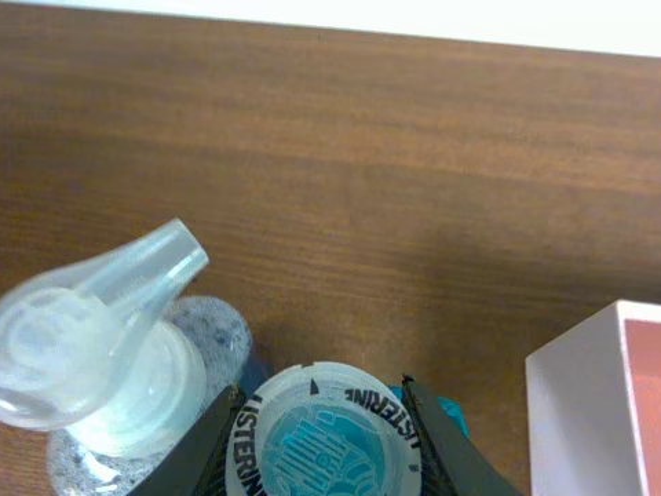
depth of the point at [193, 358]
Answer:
The camera is 14.3cm from the point at [193, 358].
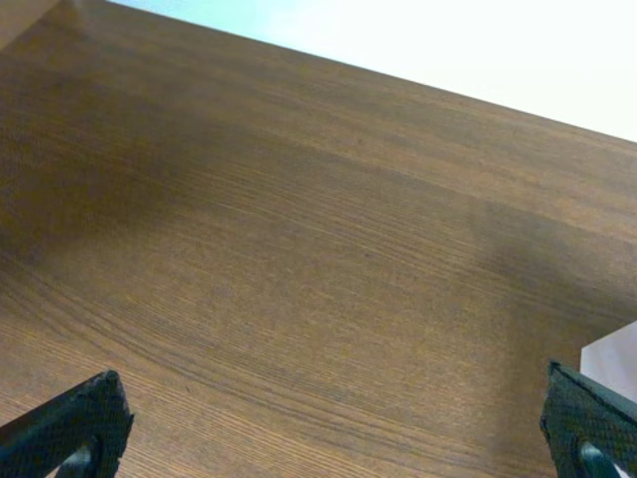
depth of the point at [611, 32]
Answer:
The camera is 40.5cm from the point at [611, 32].
